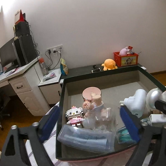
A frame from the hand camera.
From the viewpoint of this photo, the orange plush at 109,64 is 98.9 centimeters away.
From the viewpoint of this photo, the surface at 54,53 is 115.6 centimeters away.
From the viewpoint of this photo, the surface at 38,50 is 111.4 centimeters away.
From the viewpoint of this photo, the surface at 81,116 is 18.2 centimeters away.
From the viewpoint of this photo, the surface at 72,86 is 28.4 centimeters away.
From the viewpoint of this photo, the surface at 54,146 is 14.8 centimeters away.
